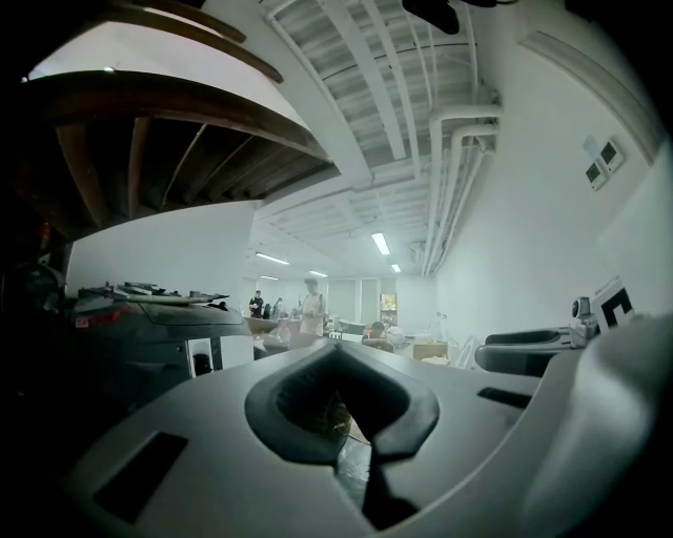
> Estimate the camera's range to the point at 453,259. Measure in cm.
287 cm.
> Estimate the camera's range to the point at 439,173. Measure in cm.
121 cm.
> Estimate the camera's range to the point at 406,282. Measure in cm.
566 cm.
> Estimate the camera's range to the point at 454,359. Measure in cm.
204 cm.
